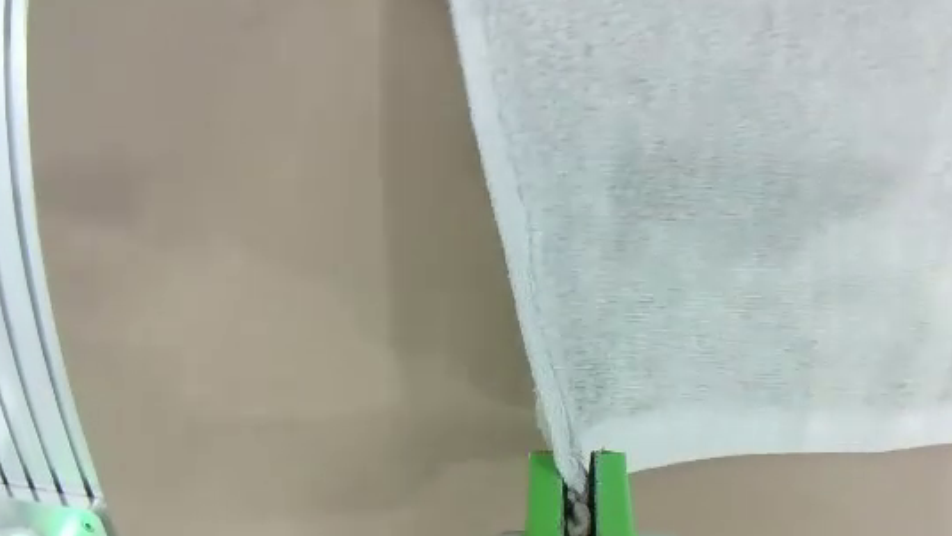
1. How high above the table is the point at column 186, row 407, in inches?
0.0 inches
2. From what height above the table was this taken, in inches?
6.6 inches
